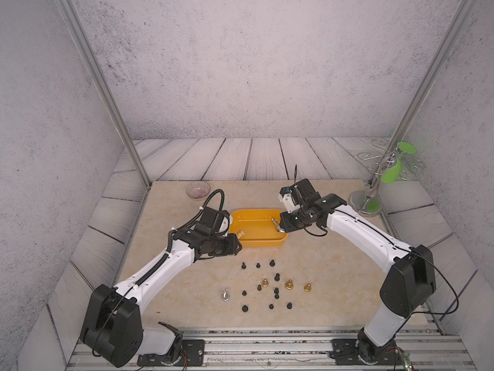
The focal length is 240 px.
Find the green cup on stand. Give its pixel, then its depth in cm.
(389, 176), 101.4 cm
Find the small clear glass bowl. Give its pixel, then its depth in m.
(197, 190), 1.183 m
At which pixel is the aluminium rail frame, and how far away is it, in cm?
(421, 353), 75.7 cm
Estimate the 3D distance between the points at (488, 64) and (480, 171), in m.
0.298
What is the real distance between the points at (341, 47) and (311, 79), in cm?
13.4
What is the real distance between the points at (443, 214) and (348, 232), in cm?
53.2
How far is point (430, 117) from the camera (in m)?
0.890
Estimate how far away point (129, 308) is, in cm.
41.3
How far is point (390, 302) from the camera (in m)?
0.493
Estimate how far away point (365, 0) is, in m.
0.719
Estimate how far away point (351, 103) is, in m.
0.960
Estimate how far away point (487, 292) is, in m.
0.687
